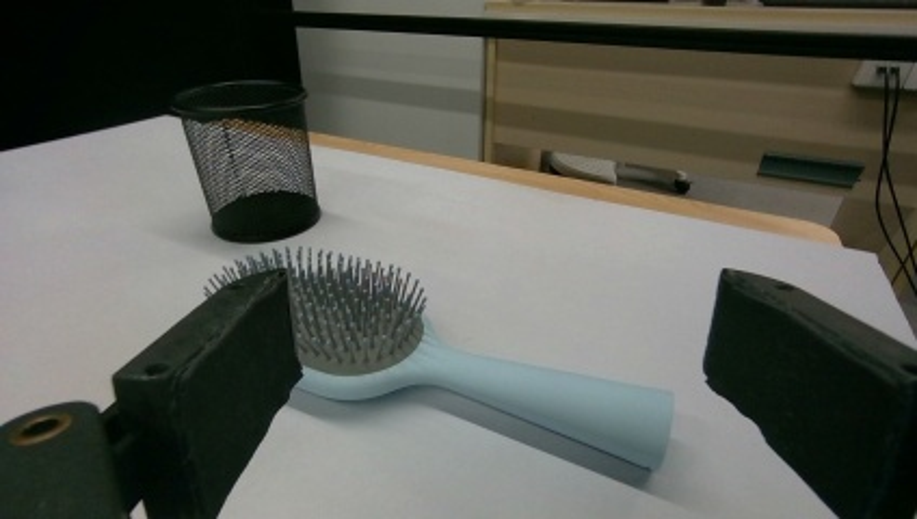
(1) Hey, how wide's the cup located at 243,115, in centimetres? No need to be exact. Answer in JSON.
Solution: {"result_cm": 8}
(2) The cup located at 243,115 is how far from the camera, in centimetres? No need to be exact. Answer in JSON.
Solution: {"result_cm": 30}
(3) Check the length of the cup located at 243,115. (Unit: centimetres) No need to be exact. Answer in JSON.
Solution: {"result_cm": 12}
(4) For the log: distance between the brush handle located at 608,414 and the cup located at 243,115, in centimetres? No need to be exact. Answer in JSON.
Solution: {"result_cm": 27}
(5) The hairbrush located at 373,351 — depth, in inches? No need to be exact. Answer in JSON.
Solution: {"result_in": 8}
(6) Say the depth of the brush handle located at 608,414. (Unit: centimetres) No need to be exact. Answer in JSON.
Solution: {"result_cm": 18}
